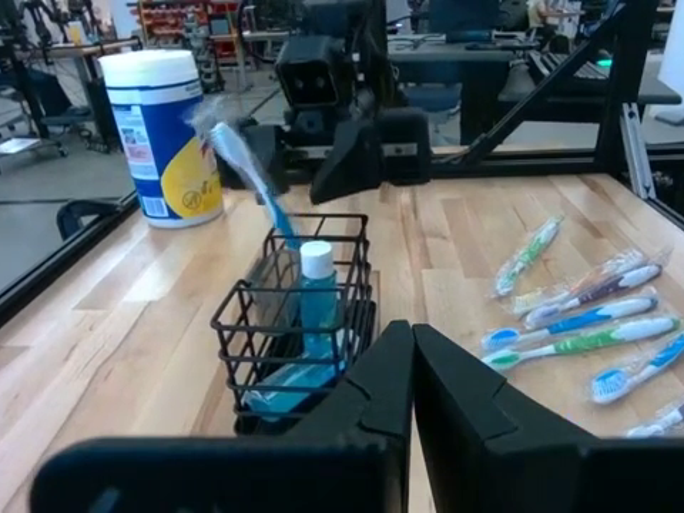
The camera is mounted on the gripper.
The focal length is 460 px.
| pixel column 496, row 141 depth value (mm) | 743 |
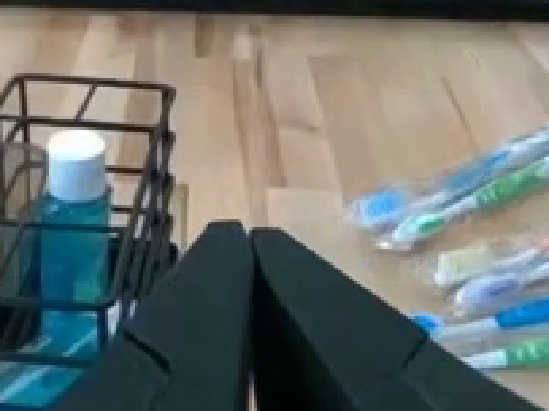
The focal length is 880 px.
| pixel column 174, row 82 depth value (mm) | 632 |
